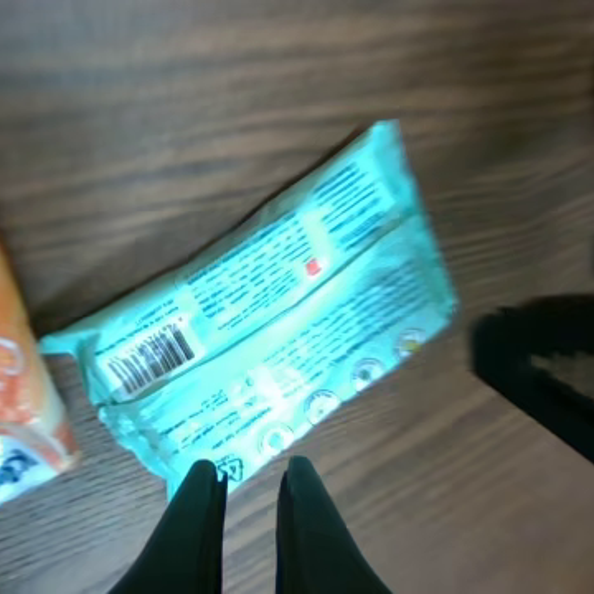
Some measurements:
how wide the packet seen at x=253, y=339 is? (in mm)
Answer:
68 mm.
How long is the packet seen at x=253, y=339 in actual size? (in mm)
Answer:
125 mm.
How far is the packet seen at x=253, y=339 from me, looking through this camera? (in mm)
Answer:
169 mm.
